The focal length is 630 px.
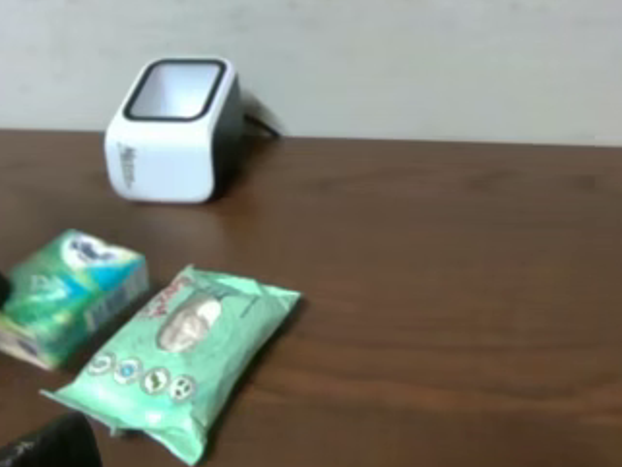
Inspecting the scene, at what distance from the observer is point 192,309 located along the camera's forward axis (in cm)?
35.5

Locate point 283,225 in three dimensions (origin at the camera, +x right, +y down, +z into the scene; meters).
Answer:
(-0.018, -0.006, 0.479)

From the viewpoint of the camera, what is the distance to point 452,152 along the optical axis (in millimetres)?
565

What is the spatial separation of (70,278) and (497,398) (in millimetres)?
233

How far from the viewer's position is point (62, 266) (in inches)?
14.11

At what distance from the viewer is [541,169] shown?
1.701 ft

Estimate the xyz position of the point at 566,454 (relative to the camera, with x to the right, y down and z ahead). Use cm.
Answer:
(11.7, 10.2, 27.4)

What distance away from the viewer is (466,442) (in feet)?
0.95

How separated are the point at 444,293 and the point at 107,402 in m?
0.20

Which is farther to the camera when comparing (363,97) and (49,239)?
(363,97)

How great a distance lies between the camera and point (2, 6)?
2.042ft

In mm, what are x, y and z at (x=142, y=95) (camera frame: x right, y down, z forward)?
(-134, -112, 535)

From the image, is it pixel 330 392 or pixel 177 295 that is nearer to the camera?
pixel 330 392

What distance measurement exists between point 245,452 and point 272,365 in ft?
0.19

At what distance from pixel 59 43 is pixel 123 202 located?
19.9cm

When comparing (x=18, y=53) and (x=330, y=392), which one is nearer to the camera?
(x=330, y=392)

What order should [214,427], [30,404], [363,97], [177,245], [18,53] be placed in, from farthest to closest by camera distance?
1. [18,53]
2. [363,97]
3. [177,245]
4. [30,404]
5. [214,427]

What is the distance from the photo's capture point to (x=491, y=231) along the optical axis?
444 mm

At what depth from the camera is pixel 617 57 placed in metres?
0.51

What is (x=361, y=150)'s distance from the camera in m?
0.59

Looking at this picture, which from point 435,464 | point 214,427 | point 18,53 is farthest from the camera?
point 18,53

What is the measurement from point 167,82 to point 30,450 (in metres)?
0.49

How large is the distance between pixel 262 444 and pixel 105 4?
45.2 centimetres
